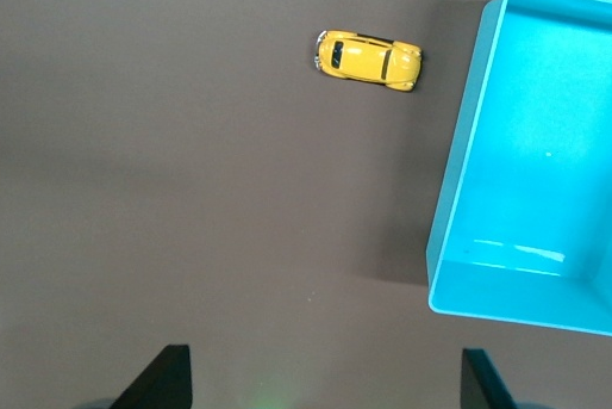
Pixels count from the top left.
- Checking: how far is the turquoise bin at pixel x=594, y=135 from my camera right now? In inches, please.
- 20.4 inches
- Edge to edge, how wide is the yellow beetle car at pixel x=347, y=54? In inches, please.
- 1.8 inches
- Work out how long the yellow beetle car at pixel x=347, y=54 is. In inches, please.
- 4.3 inches
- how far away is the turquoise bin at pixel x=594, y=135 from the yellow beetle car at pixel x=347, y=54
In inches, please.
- 11.6 inches
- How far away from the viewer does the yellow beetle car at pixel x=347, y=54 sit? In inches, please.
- 18.0 inches
